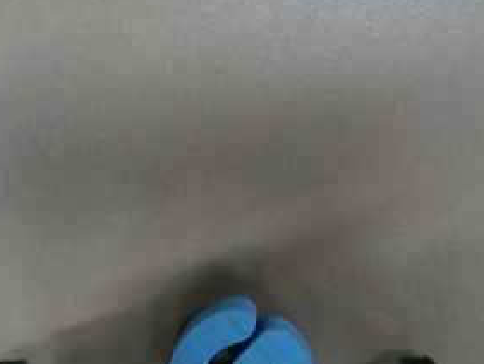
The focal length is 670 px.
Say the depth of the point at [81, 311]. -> 0.157 metres
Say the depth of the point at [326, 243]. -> 0.149 metres
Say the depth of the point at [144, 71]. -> 0.144 metres
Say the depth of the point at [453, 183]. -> 0.144 metres
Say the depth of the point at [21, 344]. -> 0.160 metres
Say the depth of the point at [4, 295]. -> 0.158 metres
